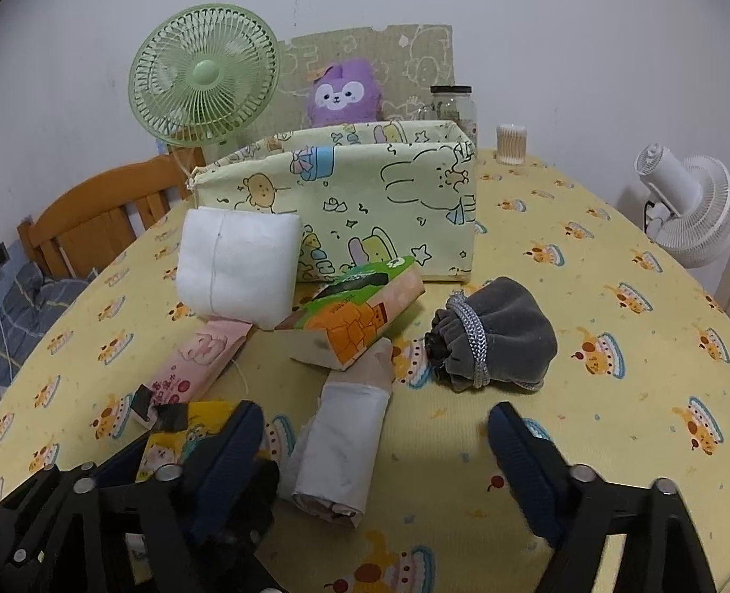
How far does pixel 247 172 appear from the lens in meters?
0.192

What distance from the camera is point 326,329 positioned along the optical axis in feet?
0.456

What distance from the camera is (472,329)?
133mm

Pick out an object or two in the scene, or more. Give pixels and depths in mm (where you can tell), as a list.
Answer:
- white rolled pack (346, 447): 116 mm
- pale fabric storage box (378, 193): 194 mm
- glass jar (455, 105)
- purple plush (344, 92): 502 mm
- green-orange tissue pack (362, 315): 151 mm
- white floor fan (691, 209)

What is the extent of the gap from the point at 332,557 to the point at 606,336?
0.635 feet

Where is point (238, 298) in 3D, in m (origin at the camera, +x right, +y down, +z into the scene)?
(-0.080, 0.001, 0.196)

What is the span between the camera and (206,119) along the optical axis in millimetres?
361

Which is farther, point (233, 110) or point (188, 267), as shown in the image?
point (233, 110)

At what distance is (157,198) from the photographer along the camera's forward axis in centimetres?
67.9

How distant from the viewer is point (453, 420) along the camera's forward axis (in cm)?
13.9

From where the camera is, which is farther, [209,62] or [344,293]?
[209,62]

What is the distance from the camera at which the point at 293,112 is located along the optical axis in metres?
0.599

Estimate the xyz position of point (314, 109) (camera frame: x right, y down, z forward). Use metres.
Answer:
(-0.095, -0.346, 0.528)

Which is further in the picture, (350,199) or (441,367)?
(350,199)

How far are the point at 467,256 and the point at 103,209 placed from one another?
97.6 centimetres

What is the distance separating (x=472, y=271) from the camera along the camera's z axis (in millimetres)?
237

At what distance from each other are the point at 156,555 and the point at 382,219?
20.0cm
